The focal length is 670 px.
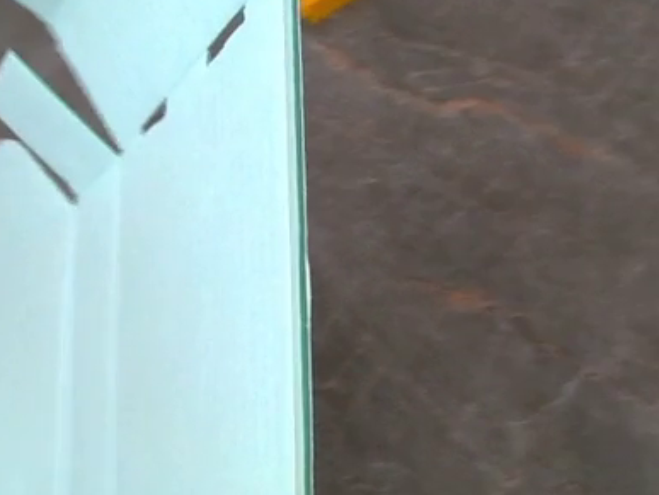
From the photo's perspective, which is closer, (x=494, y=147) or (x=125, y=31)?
(x=125, y=31)

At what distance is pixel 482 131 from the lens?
0.356m

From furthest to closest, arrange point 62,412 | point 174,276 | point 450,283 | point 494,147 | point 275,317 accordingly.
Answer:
point 494,147
point 450,283
point 62,412
point 174,276
point 275,317

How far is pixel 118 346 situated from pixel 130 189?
4.6 centimetres

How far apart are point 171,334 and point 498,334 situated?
18.5 centimetres

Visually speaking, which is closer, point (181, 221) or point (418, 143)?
point (181, 221)

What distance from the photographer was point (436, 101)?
369 millimetres

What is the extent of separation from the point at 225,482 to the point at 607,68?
320 mm

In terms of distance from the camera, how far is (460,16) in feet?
1.292

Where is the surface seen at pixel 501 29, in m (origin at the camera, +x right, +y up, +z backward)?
(0.096, 0.122, -0.385)

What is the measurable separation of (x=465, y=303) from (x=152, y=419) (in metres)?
0.185

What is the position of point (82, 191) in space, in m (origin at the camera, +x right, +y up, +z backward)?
(-0.084, 0.019, -0.227)

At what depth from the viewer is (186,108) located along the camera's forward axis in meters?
0.173

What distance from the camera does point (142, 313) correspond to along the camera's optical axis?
17.9 centimetres

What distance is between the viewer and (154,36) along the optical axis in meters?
0.181

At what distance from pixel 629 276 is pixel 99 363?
0.236 m

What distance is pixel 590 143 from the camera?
343 mm

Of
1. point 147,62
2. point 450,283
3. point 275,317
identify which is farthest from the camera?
point 450,283

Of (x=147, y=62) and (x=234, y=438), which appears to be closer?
(x=234, y=438)

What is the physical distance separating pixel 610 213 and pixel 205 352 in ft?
0.801

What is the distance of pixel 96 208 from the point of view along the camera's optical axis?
0.217 metres

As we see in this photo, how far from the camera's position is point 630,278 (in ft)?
1.008

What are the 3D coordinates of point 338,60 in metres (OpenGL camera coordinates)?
(0.005, 0.107, -0.393)
